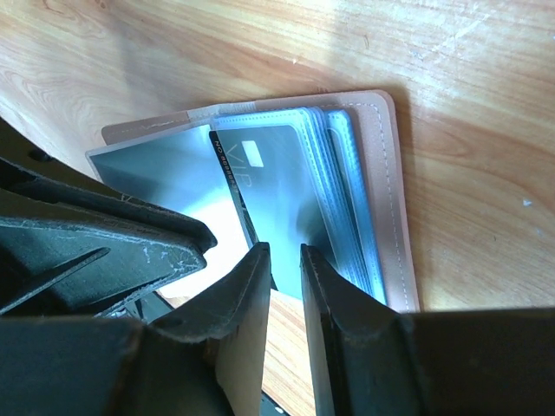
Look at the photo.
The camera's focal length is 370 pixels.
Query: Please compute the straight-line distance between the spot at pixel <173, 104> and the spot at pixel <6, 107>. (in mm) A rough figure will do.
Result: 367
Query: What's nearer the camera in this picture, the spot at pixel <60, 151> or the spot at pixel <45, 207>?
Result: spot at pixel <45, 207>
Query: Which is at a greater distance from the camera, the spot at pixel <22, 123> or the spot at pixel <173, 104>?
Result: spot at pixel <22, 123>
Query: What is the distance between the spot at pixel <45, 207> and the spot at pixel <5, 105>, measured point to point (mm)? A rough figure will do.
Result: 394
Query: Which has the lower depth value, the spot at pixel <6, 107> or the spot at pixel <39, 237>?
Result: spot at pixel <39, 237>
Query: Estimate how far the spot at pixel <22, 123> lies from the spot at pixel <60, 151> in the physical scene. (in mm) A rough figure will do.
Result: 96
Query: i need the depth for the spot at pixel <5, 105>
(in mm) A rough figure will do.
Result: 436
